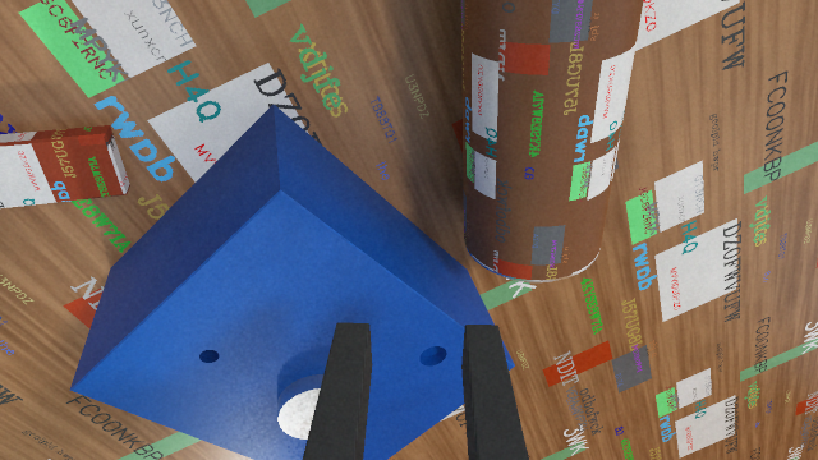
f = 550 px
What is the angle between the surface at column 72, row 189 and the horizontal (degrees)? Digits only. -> 0
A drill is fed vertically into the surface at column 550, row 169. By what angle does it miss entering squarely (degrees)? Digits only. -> 17
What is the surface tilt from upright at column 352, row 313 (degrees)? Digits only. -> 90
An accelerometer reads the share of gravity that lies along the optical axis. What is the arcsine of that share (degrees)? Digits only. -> 53
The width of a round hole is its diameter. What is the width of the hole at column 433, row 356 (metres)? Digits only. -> 0.010
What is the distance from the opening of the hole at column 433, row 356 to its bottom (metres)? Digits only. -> 0.005
